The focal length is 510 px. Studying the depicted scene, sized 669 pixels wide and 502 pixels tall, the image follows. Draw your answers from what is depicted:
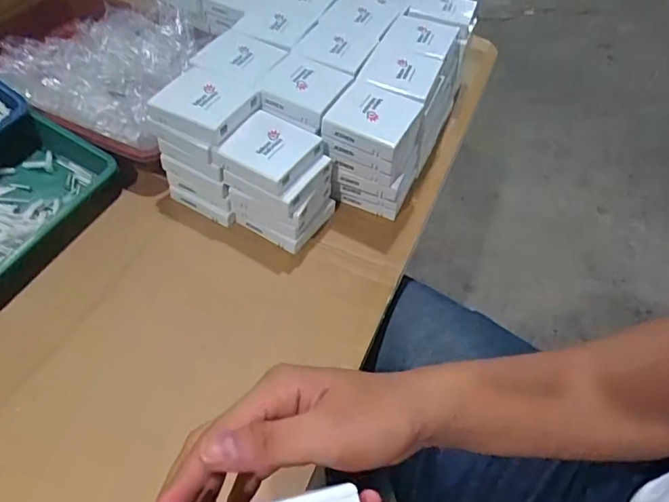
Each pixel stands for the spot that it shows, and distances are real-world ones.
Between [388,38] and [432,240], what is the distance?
970 mm

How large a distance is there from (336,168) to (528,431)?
35.1cm

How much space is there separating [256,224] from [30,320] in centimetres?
24.9

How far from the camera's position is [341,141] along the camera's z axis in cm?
54.6

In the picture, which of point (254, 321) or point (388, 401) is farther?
point (254, 321)

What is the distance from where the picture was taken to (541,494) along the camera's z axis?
0.38 m

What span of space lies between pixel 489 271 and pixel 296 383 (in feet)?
4.71

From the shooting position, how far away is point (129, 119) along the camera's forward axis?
2.038ft

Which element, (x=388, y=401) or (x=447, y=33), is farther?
(x=447, y=33)

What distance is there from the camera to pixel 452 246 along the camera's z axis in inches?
62.27

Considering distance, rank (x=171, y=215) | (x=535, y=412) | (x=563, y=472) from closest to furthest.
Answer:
(x=535, y=412), (x=563, y=472), (x=171, y=215)

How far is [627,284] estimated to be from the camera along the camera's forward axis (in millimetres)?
1638

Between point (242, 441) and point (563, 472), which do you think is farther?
point (563, 472)

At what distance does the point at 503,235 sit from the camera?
1648 mm

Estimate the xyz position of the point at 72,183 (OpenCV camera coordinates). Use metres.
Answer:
(-0.304, -0.078, 0.594)

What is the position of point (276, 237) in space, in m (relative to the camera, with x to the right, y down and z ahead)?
(-0.065, -0.015, 0.581)

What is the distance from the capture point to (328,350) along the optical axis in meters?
0.54

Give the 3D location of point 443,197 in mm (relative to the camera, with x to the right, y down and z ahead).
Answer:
(334, -165, 1570)

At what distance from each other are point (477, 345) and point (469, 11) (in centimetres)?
54.6

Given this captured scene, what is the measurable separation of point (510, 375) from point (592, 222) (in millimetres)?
1579

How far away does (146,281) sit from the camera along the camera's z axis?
0.58m

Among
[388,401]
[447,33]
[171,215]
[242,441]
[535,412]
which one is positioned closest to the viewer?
[242,441]

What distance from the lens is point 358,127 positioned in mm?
533
